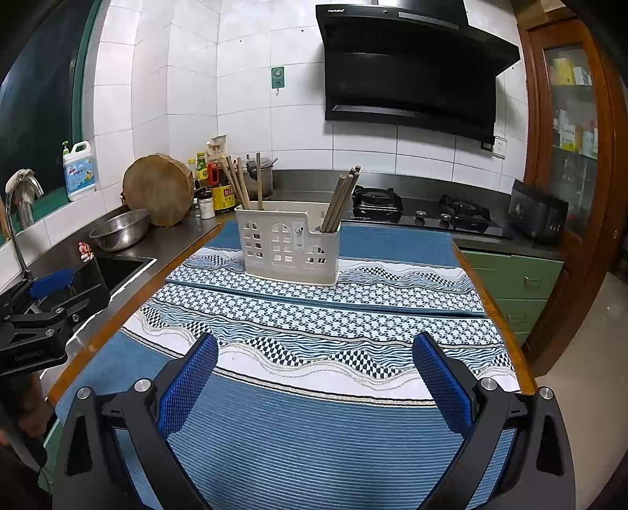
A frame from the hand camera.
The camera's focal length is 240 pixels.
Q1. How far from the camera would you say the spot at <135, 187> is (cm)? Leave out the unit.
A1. 77.3

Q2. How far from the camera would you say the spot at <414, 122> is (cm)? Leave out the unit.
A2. 94.5

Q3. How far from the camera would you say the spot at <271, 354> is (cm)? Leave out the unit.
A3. 32.1

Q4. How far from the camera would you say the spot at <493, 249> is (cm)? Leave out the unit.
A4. 72.4

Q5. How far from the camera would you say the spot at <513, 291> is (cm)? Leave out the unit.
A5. 77.4

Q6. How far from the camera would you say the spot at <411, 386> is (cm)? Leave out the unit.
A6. 26.3

